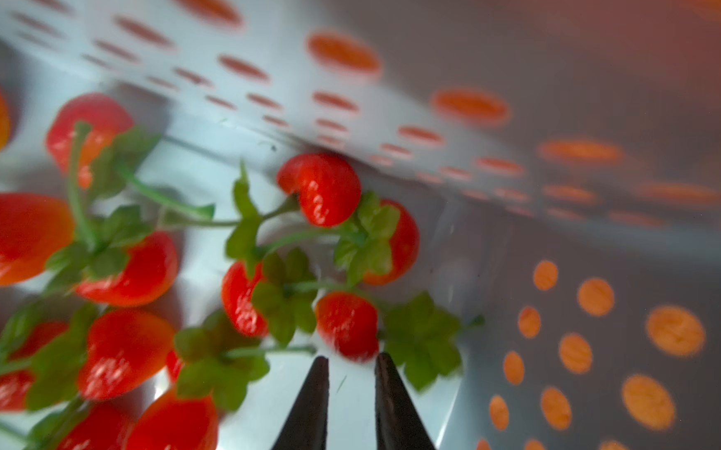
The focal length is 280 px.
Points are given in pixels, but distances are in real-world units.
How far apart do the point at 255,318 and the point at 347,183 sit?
0.173 ft

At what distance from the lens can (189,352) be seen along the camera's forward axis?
93 mm

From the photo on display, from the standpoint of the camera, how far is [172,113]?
0.094 meters

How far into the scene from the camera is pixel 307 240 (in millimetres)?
103

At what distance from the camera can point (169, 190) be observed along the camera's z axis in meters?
0.099

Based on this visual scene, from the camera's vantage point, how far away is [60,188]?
9.5 cm

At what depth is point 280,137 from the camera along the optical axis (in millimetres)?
96

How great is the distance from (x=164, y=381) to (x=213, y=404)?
2.2 cm

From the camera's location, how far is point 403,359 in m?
0.098

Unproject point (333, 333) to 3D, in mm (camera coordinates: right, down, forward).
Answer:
(-9, 35, 99)

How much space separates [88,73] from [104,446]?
121 millimetres

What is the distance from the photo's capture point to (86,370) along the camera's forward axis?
93mm

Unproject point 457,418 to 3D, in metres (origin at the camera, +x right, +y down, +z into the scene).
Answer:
(0.039, 0.073, 0.116)

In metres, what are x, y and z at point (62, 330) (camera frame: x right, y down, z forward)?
(-0.104, 0.034, 0.096)

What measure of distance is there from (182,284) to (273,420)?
0.060 m

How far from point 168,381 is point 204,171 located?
0.244 feet

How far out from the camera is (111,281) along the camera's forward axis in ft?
0.291

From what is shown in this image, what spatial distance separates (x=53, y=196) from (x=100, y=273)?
37 mm
